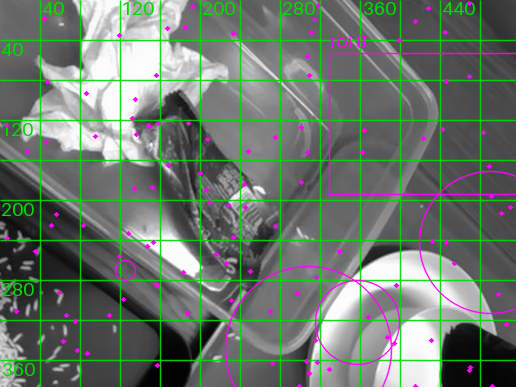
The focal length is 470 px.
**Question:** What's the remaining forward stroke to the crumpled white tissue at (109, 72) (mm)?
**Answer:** around 199 mm

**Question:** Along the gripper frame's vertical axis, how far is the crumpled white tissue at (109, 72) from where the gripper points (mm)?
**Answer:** 6 mm up

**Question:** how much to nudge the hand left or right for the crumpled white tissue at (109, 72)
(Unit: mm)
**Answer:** 63 mm to the left

